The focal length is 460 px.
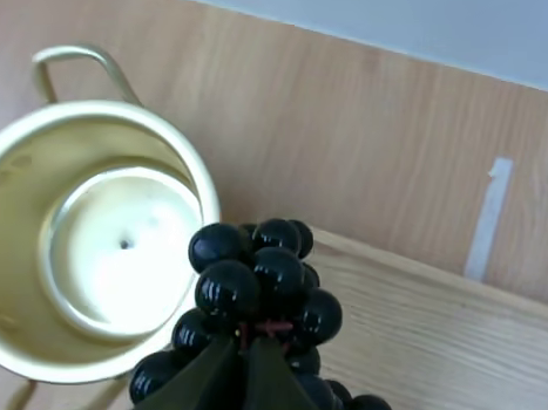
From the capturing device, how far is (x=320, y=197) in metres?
0.301

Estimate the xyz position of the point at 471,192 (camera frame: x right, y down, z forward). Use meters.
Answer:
(0.130, -0.008, 0.294)

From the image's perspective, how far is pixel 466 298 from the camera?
0.273 metres

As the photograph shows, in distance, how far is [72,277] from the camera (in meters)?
0.247

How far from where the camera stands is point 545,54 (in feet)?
0.988

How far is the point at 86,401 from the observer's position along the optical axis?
28.9 cm

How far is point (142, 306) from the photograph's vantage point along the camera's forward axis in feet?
0.795

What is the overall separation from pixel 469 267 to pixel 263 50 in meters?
0.202

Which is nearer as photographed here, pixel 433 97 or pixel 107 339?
pixel 107 339

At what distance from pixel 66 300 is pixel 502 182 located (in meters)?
0.273

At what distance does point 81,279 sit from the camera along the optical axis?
9.73 inches

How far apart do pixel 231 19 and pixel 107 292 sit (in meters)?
0.205

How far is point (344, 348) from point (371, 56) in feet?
0.645

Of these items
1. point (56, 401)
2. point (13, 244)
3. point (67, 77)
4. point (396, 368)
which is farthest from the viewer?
point (67, 77)

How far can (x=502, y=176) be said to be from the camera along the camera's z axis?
29.4 centimetres

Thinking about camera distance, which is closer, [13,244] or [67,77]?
[13,244]

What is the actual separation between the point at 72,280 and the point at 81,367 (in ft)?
0.206

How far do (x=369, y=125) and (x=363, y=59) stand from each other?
0.048 meters

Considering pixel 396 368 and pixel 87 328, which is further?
pixel 396 368

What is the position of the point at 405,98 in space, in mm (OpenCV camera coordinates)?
(89, -72, 310)

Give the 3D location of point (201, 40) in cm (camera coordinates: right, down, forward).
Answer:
(-5.1, -11.5, 33.0)

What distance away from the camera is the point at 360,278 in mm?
281

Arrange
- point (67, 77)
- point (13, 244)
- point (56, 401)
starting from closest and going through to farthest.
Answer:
1. point (13, 244)
2. point (56, 401)
3. point (67, 77)
